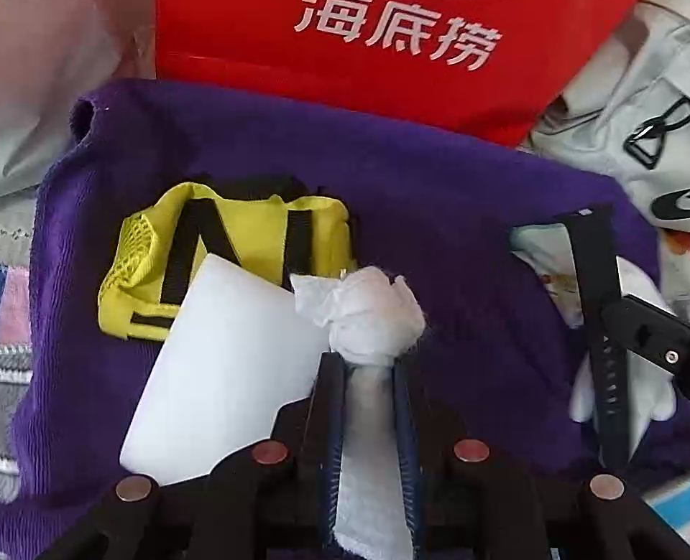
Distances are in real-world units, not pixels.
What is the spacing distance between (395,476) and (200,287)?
7.8 cm

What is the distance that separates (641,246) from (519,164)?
0.354 ft

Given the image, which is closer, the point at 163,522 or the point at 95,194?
the point at 163,522

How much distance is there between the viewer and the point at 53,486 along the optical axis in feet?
0.356

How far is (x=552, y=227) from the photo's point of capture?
0.245 metres

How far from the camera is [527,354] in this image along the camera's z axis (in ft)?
0.731

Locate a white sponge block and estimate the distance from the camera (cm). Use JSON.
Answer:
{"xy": [223, 374], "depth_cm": 12.5}

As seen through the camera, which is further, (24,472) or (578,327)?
(578,327)

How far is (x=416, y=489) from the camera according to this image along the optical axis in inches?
2.88

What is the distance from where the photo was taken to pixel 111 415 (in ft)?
0.468

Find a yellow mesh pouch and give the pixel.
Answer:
[223, 252]

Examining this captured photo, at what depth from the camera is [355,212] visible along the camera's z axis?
22.5cm

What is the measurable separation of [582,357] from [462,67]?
17.6 centimetres

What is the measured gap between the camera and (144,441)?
0.125 metres

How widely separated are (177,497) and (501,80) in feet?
0.751

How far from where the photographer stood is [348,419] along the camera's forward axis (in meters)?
0.113

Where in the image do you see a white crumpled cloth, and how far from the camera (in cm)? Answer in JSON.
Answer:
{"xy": [374, 313], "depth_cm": 11.7}

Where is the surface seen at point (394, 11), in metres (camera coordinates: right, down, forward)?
(0.020, -0.117, 0.166)

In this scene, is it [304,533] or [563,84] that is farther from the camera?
[563,84]

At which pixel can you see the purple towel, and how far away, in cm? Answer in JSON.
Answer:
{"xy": [446, 202], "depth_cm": 24.7}

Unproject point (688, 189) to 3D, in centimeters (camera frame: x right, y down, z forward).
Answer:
(27.3, -6.8, 26.8)
